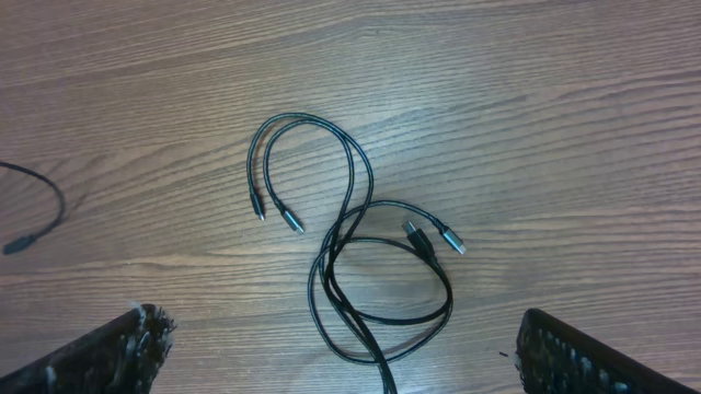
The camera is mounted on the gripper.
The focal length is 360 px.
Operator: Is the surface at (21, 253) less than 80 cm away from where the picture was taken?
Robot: yep
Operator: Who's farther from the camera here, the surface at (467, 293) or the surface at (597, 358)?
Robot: the surface at (467, 293)
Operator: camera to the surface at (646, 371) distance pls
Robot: ~6.2 cm
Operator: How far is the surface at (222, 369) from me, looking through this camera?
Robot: ~38.2 cm
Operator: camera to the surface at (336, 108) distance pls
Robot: ~36.3 cm
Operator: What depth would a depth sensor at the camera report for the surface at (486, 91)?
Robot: ~34.8 cm
